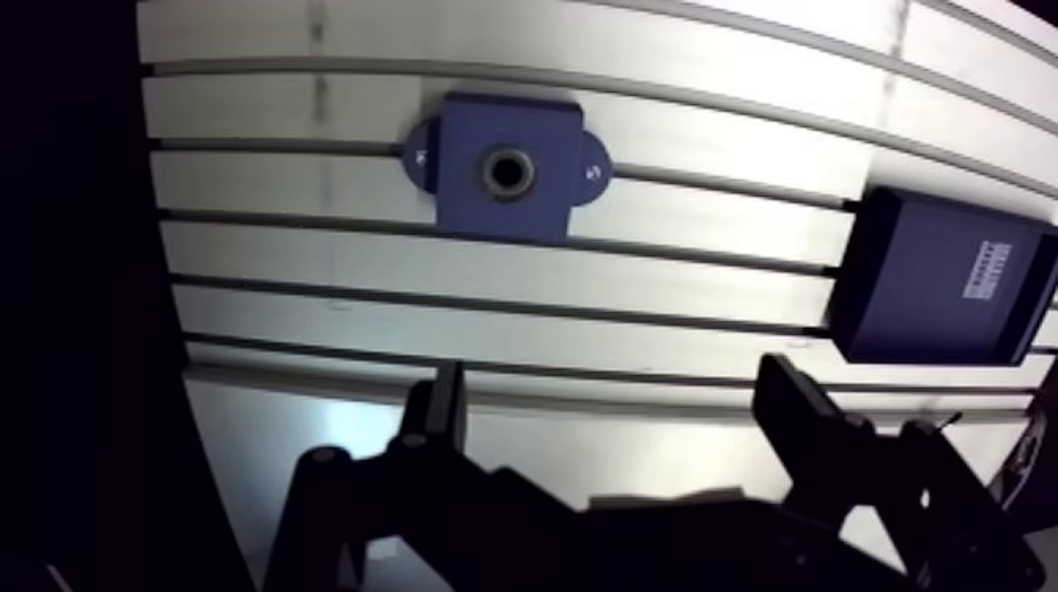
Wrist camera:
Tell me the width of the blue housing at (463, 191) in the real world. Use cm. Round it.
8 cm
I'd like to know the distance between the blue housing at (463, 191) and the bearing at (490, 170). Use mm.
19 mm
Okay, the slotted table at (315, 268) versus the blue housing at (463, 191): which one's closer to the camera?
The blue housing
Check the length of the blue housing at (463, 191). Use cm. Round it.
12 cm
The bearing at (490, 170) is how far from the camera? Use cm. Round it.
32 cm
